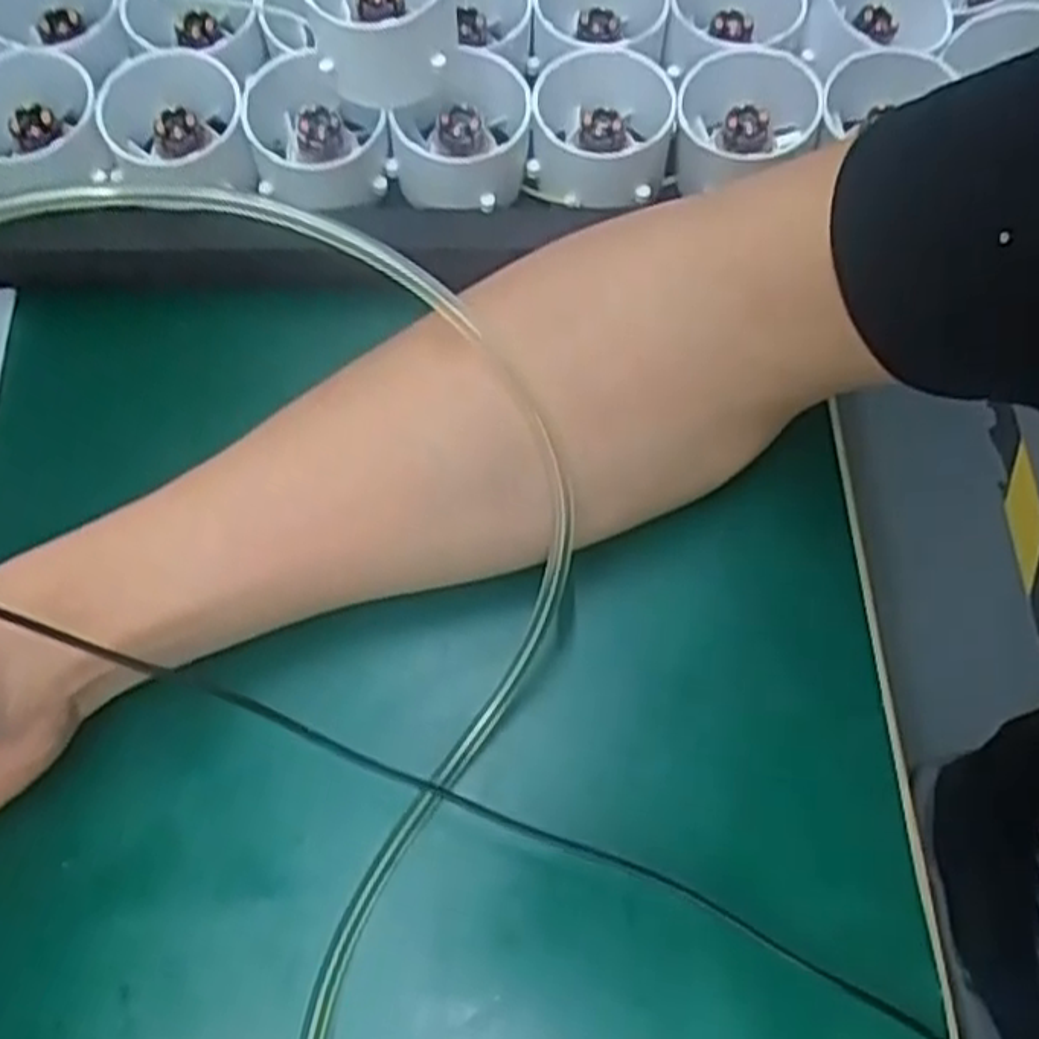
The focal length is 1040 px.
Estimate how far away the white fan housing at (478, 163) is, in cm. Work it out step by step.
Endpoints: (459, 45), (459, 210)
Physical size ≈ 5.8 cm
Size in pixels = 210 − 45 = 165 px
Depth = focal length × physical size / size in pixels = 1040 × 5.8 / 165 = 36.6 cm
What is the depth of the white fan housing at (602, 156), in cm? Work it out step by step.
Endpoints: (601, 47), (601, 210)
Physical size ≈ 5.8 cm
Size in pixels = 210 − 47 = 163 px
Depth = focal length × physical size / size in pixels = 1040 × 5.8 / 163 = 37.0 cm
